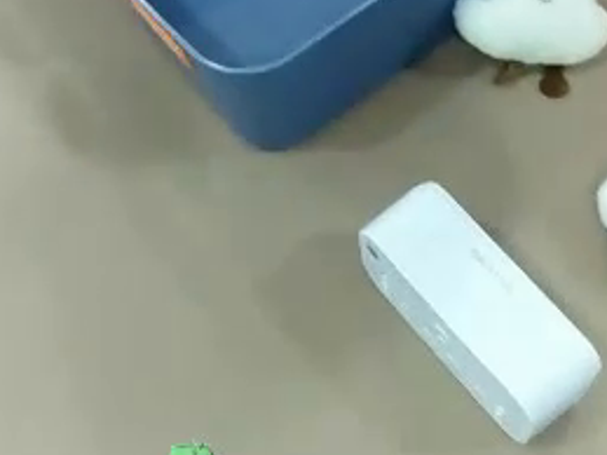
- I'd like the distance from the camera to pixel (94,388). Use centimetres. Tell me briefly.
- In camera coordinates, pixel (94,388) has a depth of 48.2 cm.
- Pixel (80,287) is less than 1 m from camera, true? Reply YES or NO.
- YES
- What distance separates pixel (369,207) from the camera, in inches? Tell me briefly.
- The range from the camera to pixel (369,207) is 20.0 in.
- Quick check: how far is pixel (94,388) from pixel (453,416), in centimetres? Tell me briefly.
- Measured point to point, pixel (94,388) and pixel (453,416) are 20.6 cm apart.
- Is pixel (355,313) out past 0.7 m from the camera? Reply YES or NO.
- NO
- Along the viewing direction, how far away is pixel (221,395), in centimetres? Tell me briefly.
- The z-distance from the camera to pixel (221,395) is 47.0 cm.
